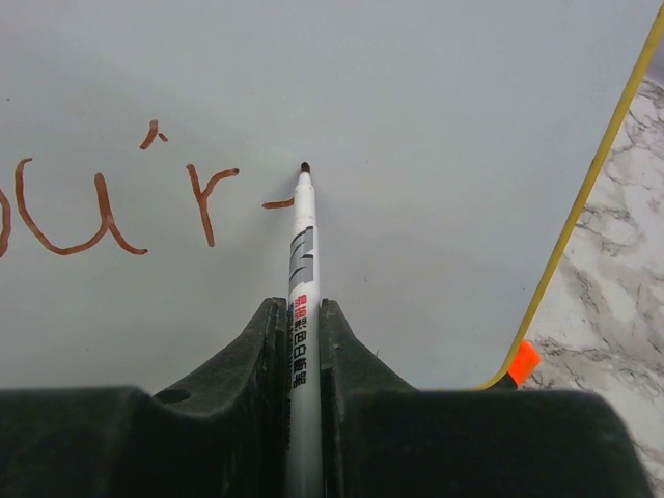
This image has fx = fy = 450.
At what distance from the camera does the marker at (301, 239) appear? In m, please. 0.155 m
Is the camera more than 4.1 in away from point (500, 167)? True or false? True
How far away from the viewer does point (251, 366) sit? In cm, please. 8.8 cm
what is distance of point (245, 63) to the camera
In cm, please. 15.8 cm
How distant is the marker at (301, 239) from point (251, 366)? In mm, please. 73 mm
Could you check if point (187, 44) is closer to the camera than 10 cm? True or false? False
